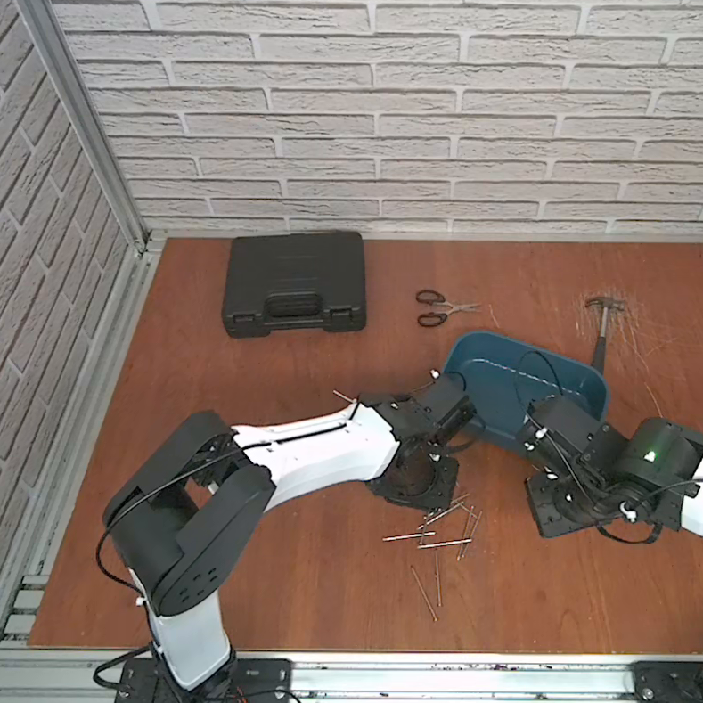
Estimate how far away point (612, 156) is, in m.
1.130
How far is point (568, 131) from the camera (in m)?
1.089
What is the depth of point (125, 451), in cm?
96.3
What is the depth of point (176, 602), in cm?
46.9
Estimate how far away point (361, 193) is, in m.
1.195
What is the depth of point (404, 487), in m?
0.767
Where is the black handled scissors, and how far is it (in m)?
(429, 318), 1.111 m
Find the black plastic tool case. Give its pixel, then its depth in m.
(276, 281), 1.105 m
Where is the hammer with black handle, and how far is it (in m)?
(607, 306), 1.122 m
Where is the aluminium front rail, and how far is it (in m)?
(418, 702), 0.768 m
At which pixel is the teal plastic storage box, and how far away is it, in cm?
(505, 378), 104.1 cm
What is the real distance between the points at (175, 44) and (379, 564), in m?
0.809
